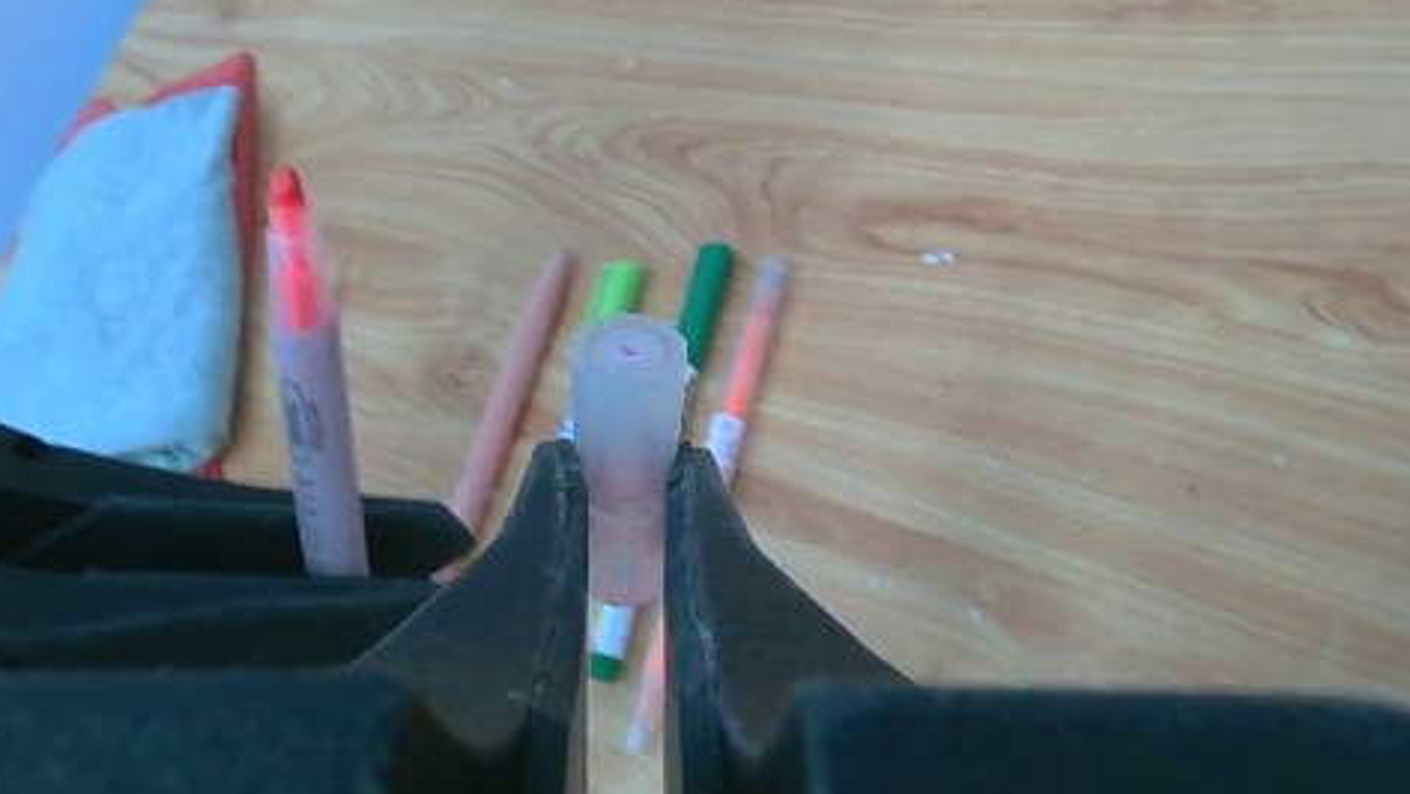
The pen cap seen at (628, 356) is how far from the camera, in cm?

~12.9 centimetres

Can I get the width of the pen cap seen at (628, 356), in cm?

~1.1 centimetres

